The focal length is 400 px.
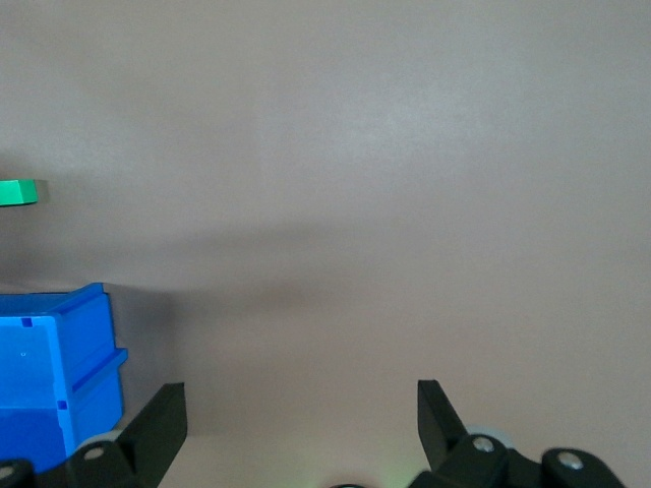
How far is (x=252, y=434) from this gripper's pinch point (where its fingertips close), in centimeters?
59.1

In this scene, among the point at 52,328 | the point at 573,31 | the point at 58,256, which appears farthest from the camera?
the point at 58,256

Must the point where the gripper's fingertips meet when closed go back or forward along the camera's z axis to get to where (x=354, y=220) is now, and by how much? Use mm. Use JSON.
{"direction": "forward", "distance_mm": 436}

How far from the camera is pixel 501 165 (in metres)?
0.576

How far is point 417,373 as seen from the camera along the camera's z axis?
2.109 ft

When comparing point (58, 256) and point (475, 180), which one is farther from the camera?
point (58, 256)

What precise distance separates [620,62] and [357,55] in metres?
0.366

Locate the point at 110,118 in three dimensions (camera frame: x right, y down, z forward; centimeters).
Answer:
(-32.7, -19.1, 58.6)

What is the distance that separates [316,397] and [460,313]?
273mm

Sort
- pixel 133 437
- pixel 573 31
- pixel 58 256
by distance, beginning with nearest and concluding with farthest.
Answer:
1. pixel 133 437
2. pixel 573 31
3. pixel 58 256

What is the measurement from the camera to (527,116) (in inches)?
22.08

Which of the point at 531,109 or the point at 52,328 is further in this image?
the point at 531,109

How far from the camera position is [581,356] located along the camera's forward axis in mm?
627

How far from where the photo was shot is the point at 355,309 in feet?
2.057

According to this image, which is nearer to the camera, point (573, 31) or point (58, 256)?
point (573, 31)

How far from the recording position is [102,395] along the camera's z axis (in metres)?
0.603

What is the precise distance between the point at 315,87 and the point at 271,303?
335mm

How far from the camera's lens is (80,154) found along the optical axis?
598mm

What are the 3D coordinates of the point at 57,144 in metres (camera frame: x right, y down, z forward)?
(-0.414, -0.154, 0.596)

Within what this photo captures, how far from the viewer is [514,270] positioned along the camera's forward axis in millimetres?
605

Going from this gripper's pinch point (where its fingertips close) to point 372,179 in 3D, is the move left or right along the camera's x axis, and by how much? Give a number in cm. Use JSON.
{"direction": "right", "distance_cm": 7.8}

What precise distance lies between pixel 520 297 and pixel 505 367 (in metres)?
0.120

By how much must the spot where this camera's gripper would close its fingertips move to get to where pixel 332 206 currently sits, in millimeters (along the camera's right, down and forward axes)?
(17, -118, 434)

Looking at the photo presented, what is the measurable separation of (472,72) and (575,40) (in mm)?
144

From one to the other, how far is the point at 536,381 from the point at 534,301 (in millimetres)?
139

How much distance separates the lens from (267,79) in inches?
22.28

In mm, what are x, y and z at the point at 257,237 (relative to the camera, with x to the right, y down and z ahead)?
(-109, -13, 612)
